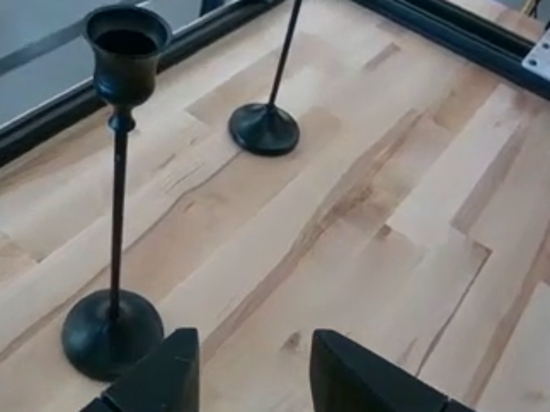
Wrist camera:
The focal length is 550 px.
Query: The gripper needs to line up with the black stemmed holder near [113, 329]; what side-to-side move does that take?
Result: 73 millimeters left
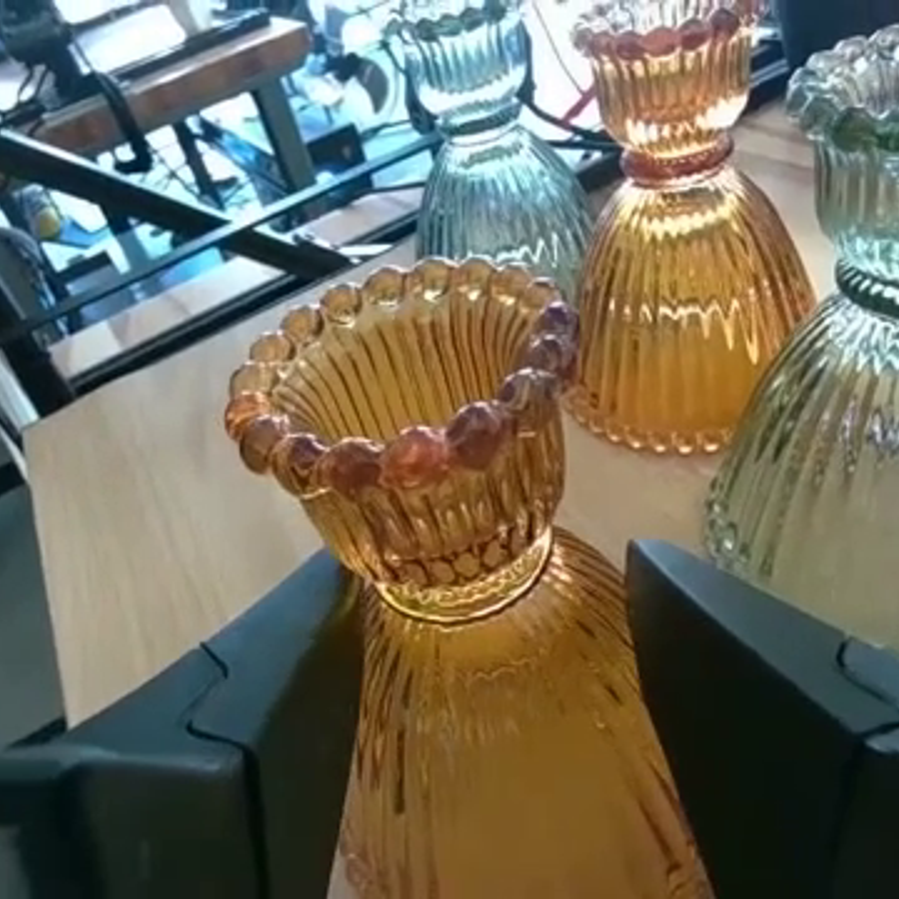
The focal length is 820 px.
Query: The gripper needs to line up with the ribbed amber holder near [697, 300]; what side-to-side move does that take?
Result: 49 millimeters right
